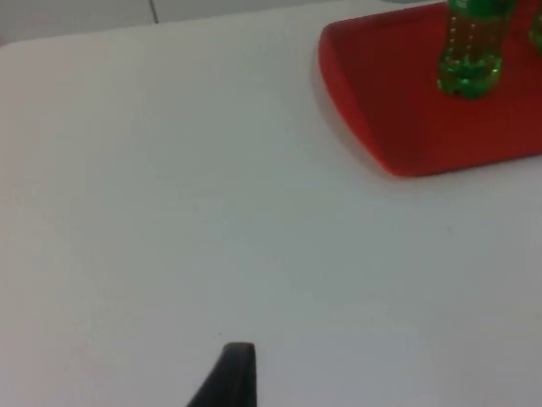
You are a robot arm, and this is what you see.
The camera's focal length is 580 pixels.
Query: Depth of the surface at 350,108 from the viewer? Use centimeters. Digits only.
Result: 56.6
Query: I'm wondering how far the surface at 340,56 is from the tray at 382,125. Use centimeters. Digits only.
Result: 11.4
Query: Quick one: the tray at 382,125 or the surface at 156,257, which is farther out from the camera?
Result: tray at 382,125
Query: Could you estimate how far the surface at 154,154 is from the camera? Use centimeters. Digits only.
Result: 58.5
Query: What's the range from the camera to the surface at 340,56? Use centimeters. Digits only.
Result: 64.9
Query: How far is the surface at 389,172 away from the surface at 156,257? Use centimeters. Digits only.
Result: 22.6
